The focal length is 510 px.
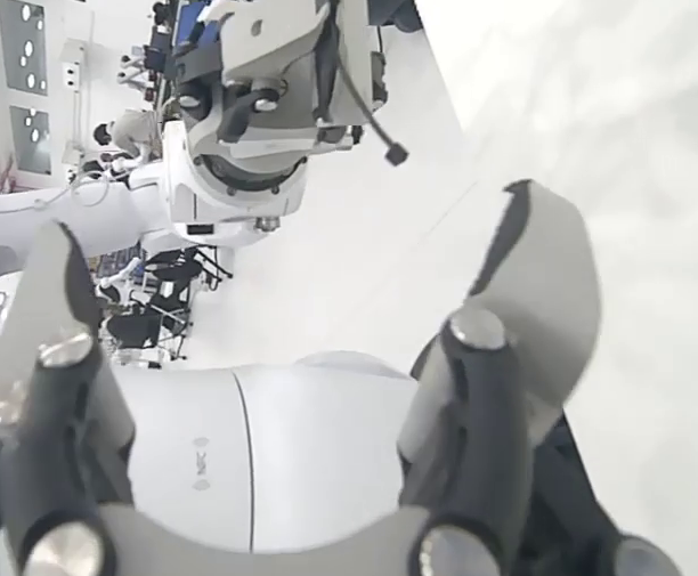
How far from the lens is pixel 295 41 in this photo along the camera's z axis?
13.7 centimetres

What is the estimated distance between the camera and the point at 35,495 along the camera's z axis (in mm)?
68

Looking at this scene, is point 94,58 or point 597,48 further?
point 94,58

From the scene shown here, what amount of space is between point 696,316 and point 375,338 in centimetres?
165.3

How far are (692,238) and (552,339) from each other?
0.179 meters

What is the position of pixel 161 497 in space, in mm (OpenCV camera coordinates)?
(-136, 145, 380)

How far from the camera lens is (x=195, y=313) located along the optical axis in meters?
4.280

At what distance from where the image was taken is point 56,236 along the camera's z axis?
103 mm

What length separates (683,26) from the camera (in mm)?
224

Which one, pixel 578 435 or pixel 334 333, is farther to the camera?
pixel 334 333

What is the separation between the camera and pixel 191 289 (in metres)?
4.156

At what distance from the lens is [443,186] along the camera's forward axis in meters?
1.521

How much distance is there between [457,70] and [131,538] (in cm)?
40.5

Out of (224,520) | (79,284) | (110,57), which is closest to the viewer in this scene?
(79,284)

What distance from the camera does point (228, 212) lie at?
1.040 ft

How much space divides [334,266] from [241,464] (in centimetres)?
187.7

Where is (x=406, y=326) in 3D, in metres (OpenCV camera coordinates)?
(0.172, 0.104, 1.672)

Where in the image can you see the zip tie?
[380, 135]
